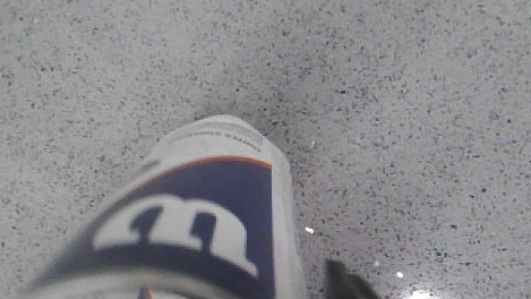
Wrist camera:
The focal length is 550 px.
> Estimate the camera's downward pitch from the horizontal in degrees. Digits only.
74
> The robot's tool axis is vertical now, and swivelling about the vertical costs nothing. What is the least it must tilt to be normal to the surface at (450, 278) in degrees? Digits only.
0
